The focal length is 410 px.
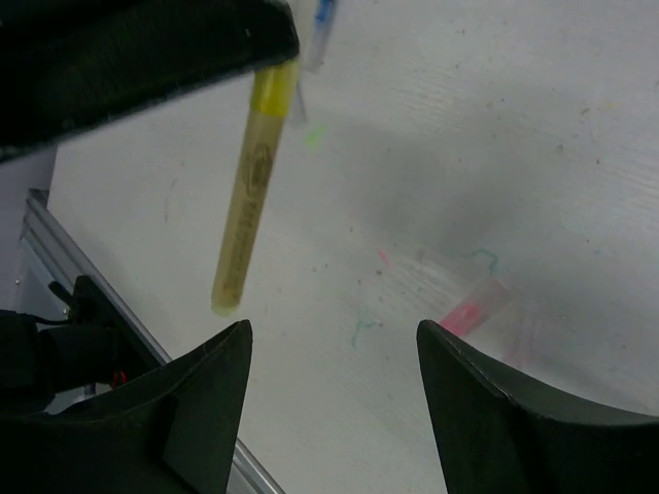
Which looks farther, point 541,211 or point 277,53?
point 541,211

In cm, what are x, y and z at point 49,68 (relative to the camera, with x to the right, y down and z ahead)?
(-6.2, -4.0, 8.7)

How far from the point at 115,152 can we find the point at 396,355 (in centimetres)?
37.4

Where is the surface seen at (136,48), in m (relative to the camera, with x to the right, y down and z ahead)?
(-0.045, -0.045, 0.089)

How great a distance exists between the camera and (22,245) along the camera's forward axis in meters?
0.588

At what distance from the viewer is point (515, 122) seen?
201mm

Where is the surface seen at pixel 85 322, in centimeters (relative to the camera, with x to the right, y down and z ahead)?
(-28.1, 7.7, 44.8)

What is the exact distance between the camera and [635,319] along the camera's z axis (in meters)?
0.175

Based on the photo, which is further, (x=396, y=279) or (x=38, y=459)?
(x=396, y=279)

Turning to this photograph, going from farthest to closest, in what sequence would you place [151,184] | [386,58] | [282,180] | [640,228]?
[151,184]
[282,180]
[386,58]
[640,228]

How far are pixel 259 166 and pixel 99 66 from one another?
1.63 inches

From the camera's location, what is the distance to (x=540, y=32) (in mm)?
193

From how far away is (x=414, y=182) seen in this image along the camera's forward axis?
234 mm

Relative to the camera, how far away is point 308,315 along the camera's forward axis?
28.3 centimetres

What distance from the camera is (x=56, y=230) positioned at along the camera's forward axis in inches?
20.44

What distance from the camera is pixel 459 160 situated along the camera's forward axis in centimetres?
21.8

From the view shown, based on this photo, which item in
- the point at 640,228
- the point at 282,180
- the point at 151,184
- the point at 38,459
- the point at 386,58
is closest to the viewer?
the point at 38,459

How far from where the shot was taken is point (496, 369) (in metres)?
0.094

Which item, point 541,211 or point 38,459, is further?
point 541,211

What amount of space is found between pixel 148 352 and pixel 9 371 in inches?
4.23

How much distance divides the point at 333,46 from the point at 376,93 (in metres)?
0.049

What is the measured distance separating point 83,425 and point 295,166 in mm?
247

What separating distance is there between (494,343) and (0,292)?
27.84 inches
